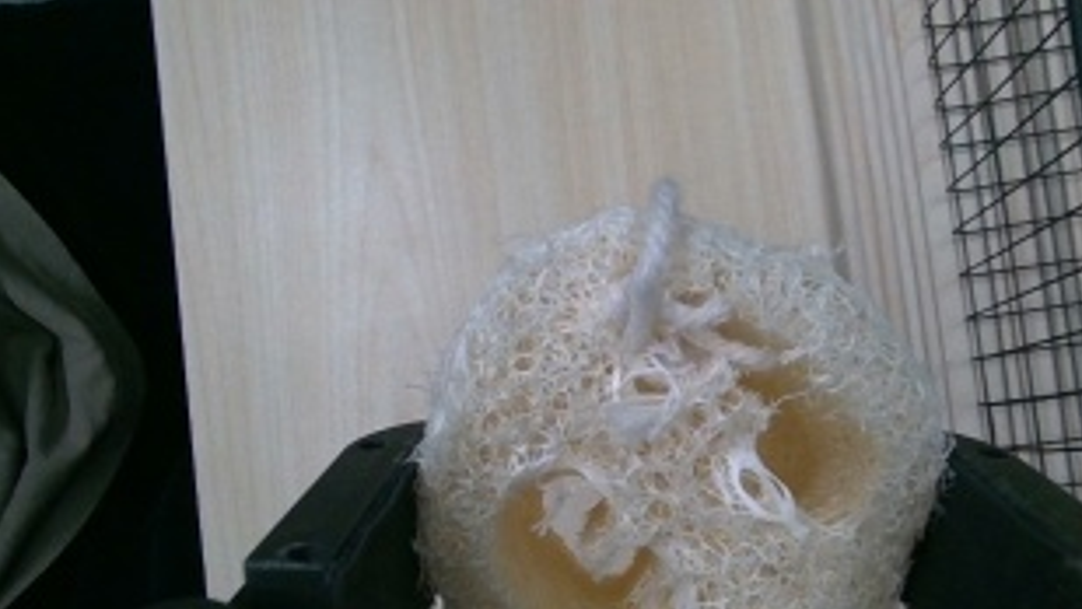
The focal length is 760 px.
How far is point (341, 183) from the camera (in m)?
0.245
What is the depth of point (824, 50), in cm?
23.7
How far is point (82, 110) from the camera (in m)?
0.350
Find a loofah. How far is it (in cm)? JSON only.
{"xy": [684, 446], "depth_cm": 7.0}
